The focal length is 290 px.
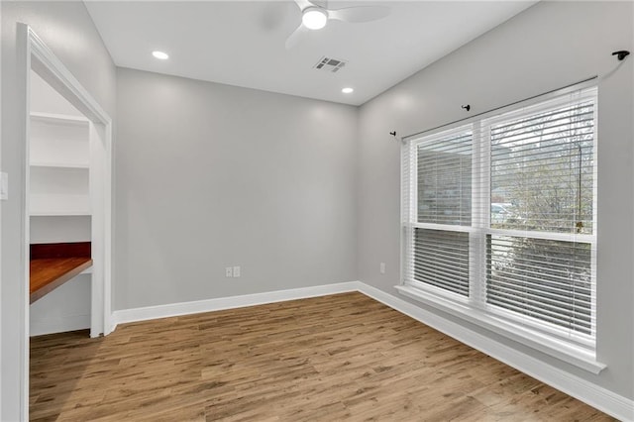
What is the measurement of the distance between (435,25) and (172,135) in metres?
3.00

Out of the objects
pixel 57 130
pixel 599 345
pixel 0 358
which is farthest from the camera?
pixel 57 130

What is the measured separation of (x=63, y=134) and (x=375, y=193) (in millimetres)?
3696

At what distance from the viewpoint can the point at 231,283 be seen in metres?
3.76

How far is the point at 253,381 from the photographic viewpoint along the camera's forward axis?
86.3 inches

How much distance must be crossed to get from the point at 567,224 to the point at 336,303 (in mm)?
2652

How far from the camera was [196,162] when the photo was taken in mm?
3574

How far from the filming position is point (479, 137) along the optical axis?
2773mm

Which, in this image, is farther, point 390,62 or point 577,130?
point 390,62

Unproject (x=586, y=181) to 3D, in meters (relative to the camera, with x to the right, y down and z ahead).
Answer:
(1.90, -0.21, 2.04)

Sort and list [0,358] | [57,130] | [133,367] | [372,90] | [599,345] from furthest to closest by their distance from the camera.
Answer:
[372,90] > [57,130] > [133,367] > [599,345] > [0,358]

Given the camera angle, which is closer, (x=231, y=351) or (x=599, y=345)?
(x=599, y=345)

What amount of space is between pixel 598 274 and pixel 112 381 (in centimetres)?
352

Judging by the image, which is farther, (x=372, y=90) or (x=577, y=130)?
(x=372, y=90)

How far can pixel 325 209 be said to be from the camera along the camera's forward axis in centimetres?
435

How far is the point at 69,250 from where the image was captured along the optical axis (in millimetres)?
2959

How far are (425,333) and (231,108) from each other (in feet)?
11.5

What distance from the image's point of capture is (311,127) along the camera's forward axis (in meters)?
4.23

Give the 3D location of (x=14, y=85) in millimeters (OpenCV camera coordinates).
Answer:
(-1426, -590, 1365)

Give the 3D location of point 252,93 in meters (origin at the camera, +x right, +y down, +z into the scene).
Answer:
(-0.86, -1.56, 3.85)

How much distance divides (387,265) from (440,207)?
1.12m

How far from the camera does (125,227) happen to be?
10.8 ft

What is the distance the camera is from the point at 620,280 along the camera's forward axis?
182cm
